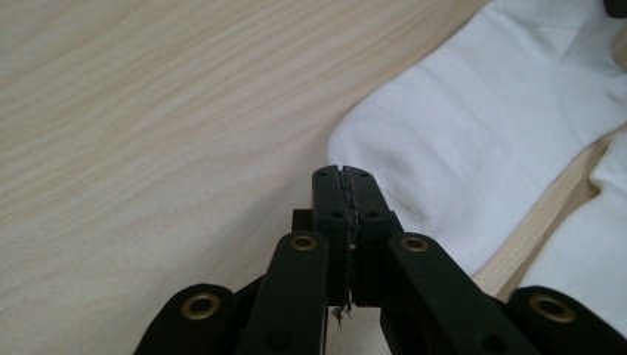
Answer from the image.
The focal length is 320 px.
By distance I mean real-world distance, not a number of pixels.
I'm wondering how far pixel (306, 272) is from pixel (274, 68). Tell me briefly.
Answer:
About 0.114 m.
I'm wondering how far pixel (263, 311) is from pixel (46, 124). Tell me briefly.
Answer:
About 0.130 m.
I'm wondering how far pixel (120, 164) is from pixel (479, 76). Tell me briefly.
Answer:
About 0.171 m.
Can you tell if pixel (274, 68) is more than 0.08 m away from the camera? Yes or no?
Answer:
yes
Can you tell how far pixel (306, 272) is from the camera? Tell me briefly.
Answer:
That's 0.063 m.
